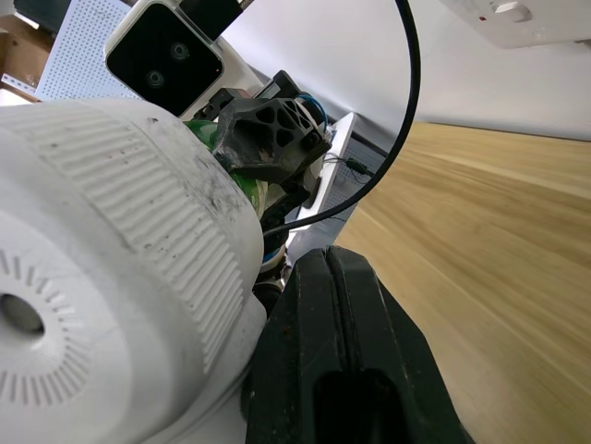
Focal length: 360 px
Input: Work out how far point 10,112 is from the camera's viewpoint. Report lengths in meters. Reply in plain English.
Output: The range from the camera to point 10,112 is 0.063m.
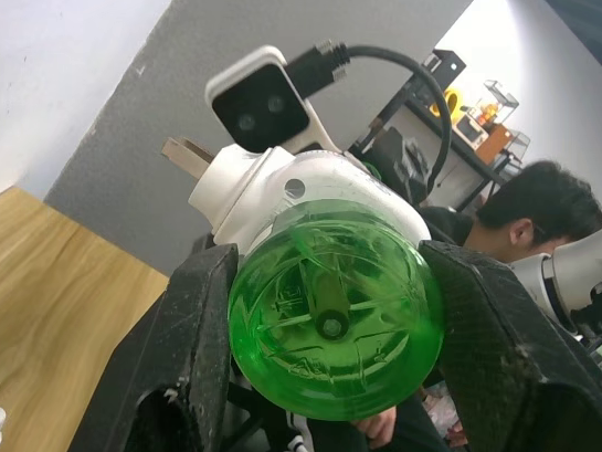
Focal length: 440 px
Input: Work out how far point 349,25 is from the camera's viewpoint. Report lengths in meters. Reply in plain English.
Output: The range from the camera to point 349,25 is 0.624m.
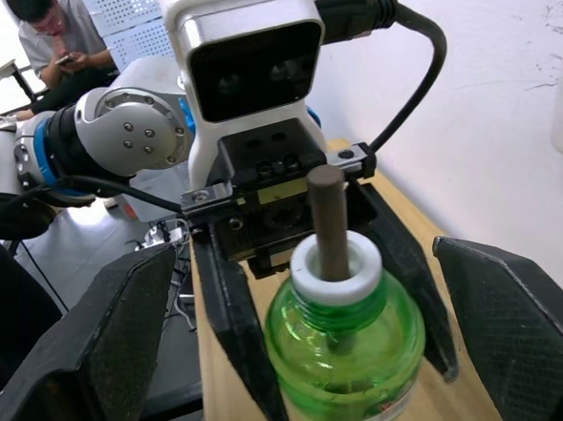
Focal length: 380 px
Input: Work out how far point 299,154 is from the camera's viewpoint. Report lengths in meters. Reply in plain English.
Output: The range from the camera to point 299,154 is 0.135m.
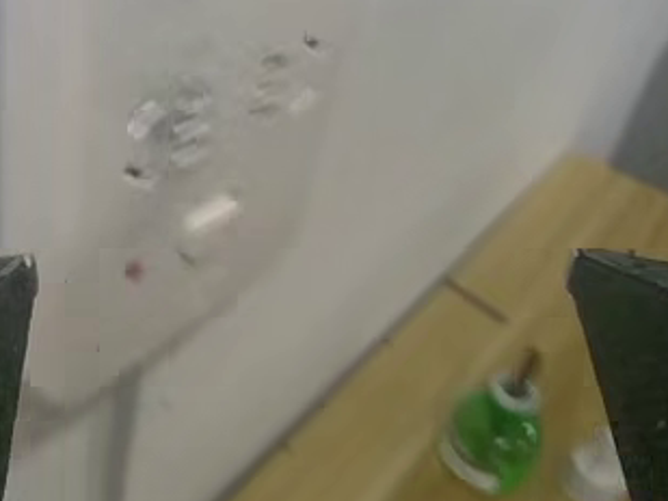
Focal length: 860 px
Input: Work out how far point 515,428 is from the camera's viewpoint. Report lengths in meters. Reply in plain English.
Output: The range from the camera to point 515,428 is 0.396m.
